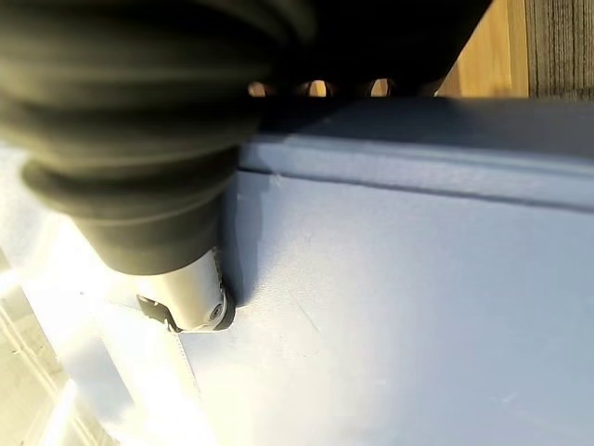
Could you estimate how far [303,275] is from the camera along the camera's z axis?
0.278 ft

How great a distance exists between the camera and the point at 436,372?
8.8 centimetres

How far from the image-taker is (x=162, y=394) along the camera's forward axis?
0.15 meters

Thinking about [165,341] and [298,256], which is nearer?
[298,256]

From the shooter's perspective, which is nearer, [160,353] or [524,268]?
[524,268]

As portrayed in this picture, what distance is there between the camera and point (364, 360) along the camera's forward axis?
0.302ft

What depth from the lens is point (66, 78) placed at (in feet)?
0.15

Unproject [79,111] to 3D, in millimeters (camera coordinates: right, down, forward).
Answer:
(-34, -21, 49)

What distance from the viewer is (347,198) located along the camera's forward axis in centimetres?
7.1

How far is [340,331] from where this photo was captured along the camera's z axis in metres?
0.09

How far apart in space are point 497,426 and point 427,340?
0.04 meters

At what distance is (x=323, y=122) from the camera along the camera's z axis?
0.08 m

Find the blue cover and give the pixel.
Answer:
[418, 307]

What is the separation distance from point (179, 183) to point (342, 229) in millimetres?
41

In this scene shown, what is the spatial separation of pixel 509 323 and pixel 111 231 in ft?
0.32

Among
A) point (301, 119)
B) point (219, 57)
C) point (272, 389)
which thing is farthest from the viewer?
point (272, 389)

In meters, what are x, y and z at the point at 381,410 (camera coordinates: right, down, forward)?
(0.035, 0.061, 0.104)

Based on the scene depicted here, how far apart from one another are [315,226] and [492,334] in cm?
5.2
